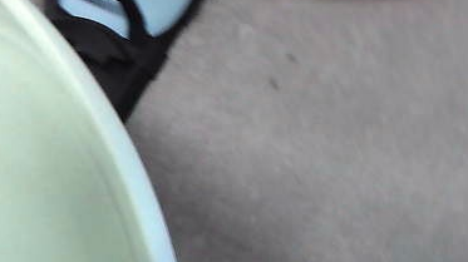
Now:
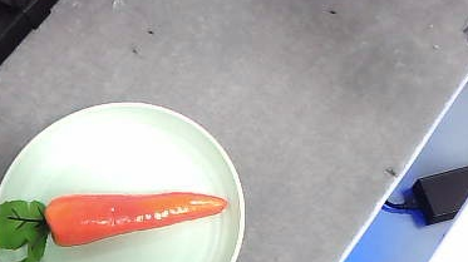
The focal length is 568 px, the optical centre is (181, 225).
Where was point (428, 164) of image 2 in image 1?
out of view
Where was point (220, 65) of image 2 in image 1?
[388, 85]
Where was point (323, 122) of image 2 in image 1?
out of view
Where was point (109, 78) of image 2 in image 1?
[248, 124]
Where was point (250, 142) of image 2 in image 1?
[447, 181]
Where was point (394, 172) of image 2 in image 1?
out of view
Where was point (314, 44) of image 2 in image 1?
out of view
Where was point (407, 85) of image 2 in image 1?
out of view
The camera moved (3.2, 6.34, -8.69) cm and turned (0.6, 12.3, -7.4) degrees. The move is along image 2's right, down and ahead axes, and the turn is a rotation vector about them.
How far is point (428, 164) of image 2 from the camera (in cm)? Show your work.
Match in image 1: out of view, so can't triangulate
Estimated depth ≈ 136.0 cm
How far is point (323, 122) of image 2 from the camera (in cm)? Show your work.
Match in image 1: out of view, so can't triangulate
Estimated depth ≈ 48.1 cm
